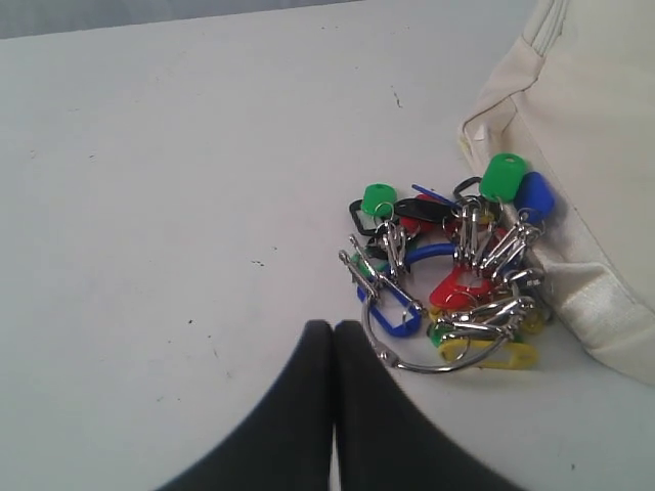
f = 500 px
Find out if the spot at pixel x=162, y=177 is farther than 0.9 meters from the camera No.
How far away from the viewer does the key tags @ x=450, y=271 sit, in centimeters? 31.0 centimeters.
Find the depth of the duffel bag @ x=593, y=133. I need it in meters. 0.304 meters.
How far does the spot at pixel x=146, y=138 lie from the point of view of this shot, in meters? 0.449 meters.
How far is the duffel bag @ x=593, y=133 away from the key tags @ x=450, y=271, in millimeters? 118 millimeters.
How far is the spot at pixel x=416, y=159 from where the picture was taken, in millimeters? 399 millimeters.
